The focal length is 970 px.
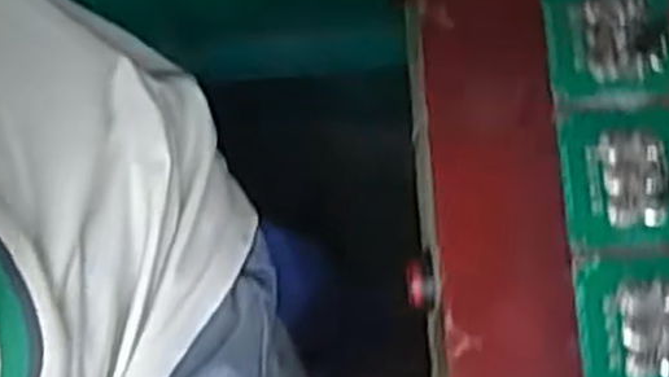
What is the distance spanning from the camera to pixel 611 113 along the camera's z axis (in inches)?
18.03

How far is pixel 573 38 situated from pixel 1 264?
0.942ft

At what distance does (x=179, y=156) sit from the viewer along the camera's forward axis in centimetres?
52.1

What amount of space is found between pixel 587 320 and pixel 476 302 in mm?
51

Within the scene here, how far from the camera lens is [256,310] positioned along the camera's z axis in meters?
0.525

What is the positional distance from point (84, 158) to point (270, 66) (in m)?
0.490

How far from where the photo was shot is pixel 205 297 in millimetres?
517

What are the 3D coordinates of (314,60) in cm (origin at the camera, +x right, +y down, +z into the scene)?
(-1.9, -12.3, 93.2)

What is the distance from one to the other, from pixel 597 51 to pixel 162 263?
24.4 cm

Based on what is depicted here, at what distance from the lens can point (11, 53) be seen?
17.19 inches

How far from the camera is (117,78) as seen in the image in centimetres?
47.6

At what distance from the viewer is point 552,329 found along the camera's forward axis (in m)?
0.435

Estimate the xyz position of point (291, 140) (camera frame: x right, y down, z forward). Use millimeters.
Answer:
(-58, -65, 1311)

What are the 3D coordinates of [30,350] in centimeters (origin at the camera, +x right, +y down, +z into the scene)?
(-14.1, 7.5, 45.7)

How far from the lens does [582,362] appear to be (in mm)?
429

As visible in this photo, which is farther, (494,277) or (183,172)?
(183,172)

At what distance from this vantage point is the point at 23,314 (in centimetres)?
45.4

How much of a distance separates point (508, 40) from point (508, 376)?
0.162 meters

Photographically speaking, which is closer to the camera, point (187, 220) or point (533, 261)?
point (533, 261)

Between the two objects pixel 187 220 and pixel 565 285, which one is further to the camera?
pixel 187 220

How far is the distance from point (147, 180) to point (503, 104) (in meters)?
0.183
